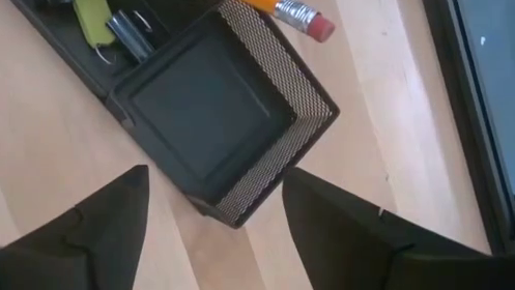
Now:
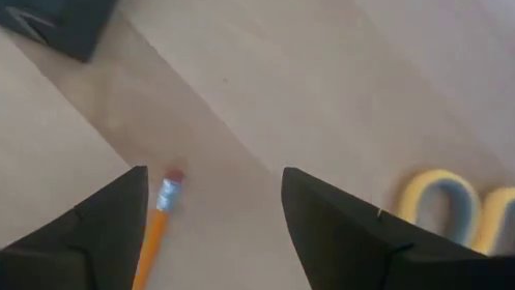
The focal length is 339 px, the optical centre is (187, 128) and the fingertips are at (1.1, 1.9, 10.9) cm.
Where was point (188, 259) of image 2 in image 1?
out of view
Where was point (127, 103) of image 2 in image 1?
[213, 245]
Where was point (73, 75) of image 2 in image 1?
[187, 215]
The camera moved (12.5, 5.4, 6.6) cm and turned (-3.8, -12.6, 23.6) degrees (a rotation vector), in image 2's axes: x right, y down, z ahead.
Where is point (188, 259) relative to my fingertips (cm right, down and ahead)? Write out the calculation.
In image 1: out of view, so can't triangulate
Depth by eye ≈ 15.9 cm
Right of the camera = (x − centre x) × depth ÷ focal length = (188 − 187) × 15.9 ÷ 339 = 0.0 cm
Down from the camera = (y − centre y) × depth ÷ focal length = (259 − 128) × 15.9 ÷ 339 = 6.1 cm
From the fingertips = (right, down, depth) − fingertips = (0.0, 6.1, 15.9) − (1.1, 1.9, 10.9) = (-1.1, 4.2, 5.0) cm
Between the fingers? no
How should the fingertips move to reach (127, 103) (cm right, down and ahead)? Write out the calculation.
In image 1: (213, 245)
Lens distortion: small
With the camera's turn undone = (213, 245) rotated by (3.8, 12.6, -23.6) degrees = (330, 190)
Parallax in x = 330 − 127 = 203 px
Pixels from centre = 330 − 187 = 143 px
Depth = (focal length × move right − pixels from centre × move ahead) ÷ parallax = (339 × 12.5 − 143 × 6.6) ÷ 203 = (4237.5 − 943.8) ÷ 203 = 3293.7 ÷ 203 = 16.2 cm
Right of the camera = (x − centre x) × depth ÷ focal length = (127 − 187) × 16.2 ÷ 339 = -2.9 cm
Down from the camera = (y − centre y) × depth ÷ focal length = (103 − 128) × 16.2 ÷ 339 = -1.2 cm
From the fingertips = (right, down, depth) − fingertips = (-2.9, -1.2, 16.2) − (1.1, 1.9, 10.9) = (-4.0, -3.1, 5.3) cm
Between the fingers? no
